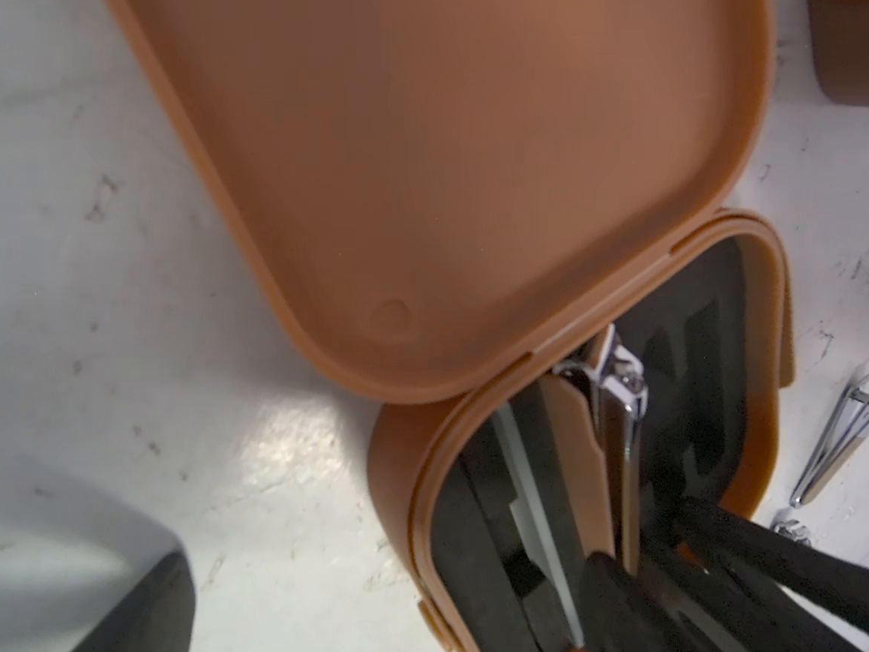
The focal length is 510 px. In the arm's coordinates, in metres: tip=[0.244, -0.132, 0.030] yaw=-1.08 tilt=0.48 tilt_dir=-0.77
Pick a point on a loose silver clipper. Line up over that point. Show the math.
Loose silver clipper: pixel (837, 446)
Spot straight below the gripper: (356, 516)
Gap right in the picture ≈ 0.210 m
Gap up in the picture ≈ -0.046 m, after correcting for the viewing angle (in raw pixels, the point is above the landing spot)
Picture right, in the arm's axes = (cos(yaw), sin(yaw)) = (cos(-1.08), sin(-1.08)) = (0.471, -0.882)
Picture up, in the arm's axes = (-sin(yaw), cos(yaw)) = (0.882, 0.471)
Move = gap right · picture right + gap up · picture up = 0.210 · (0.471, -0.882) + (-0.046) · (0.882, 0.471) = (0.058, -0.207) m
New position = tip + move = (0.244, -0.132) + (0.058, -0.207) = (0.302, -0.339) m
Distance to move = √(0.058² + (-0.207)²) = 0.215 m
Lined up before the move (within 0.02 m)? 0.215 ≥ 0.02, so no
